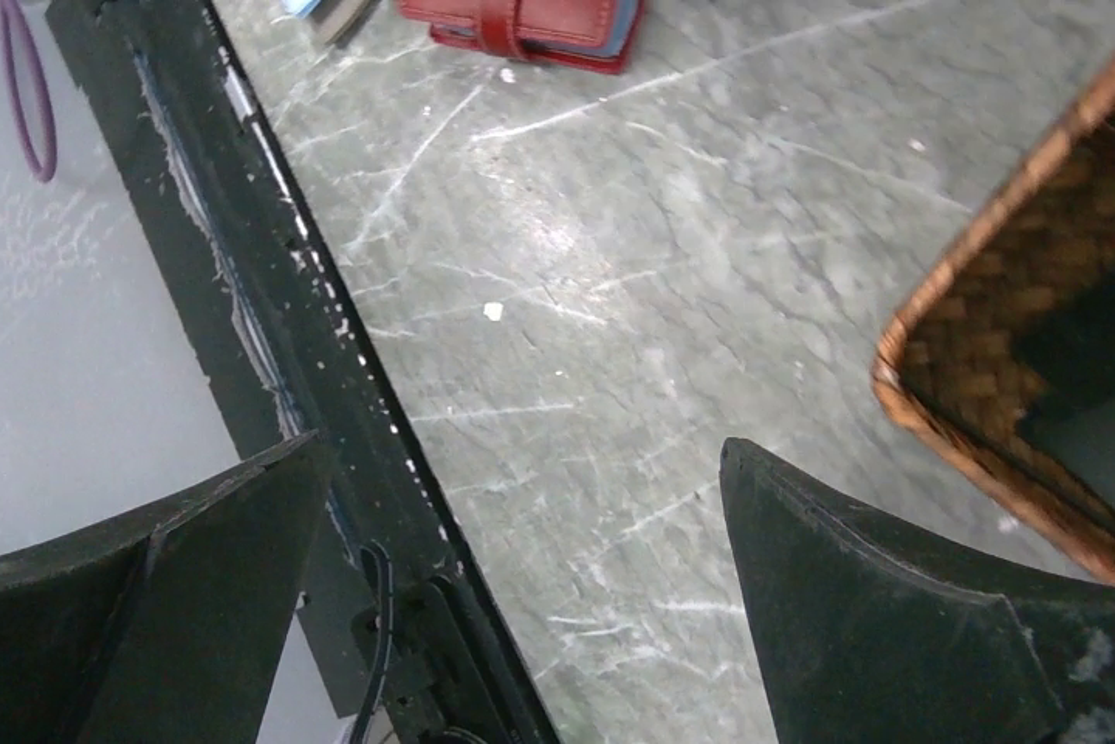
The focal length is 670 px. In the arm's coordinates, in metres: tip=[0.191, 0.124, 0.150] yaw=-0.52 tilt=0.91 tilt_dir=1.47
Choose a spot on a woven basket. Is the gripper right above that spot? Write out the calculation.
Woven basket: at (1090, 197)
Spot straight below the gripper: (695, 395)
Gap right in the picture: about 0.127 m
Gap up in the picture: about 0.069 m
Picture right, in the arm's axes = (cos(yaw), sin(yaw)) = (cos(-0.52), sin(-0.52)) = (0.868, -0.497)
Picture up, in the arm's axes = (-sin(yaw), cos(yaw)) = (0.497, 0.868)
Move = gap right * picture right + gap up * picture up = 0.127 * (0.868, -0.497) + 0.069 * (0.497, 0.868) = (0.145, -0.003) m
New position = tip + move = (0.191, 0.124) + (0.145, -0.003) = (0.336, 0.121) m
Distance to move = sqrt(0.145^2 + (-0.003)^2) = 0.145 m
Lined up (within 0.02 m)? 0.145 >= 0.02, so no
